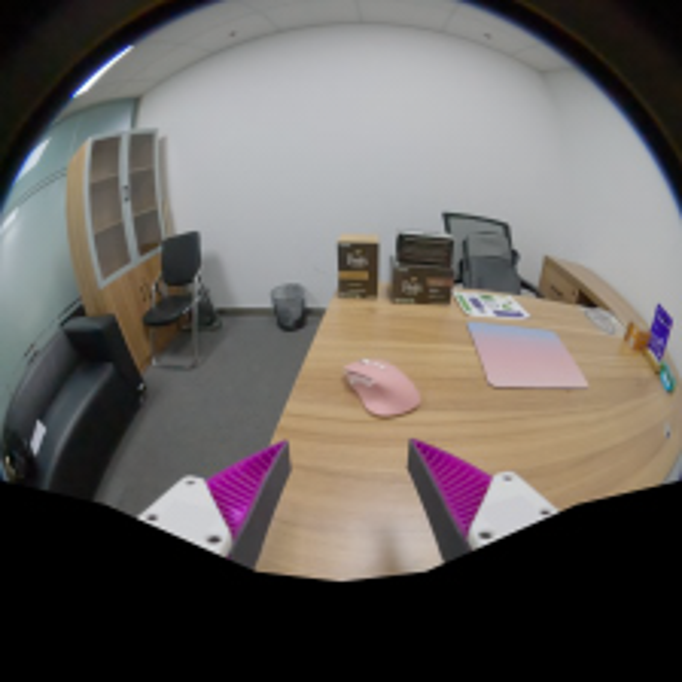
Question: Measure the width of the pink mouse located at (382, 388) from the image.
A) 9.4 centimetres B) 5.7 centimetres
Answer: A) 9.4 centimetres

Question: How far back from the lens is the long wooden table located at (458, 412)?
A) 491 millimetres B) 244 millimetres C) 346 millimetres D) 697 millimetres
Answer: C) 346 millimetres

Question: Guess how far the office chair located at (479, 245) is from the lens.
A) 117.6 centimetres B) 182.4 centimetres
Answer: A) 117.6 centimetres

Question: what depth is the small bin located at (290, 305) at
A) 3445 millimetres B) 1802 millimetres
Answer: B) 1802 millimetres

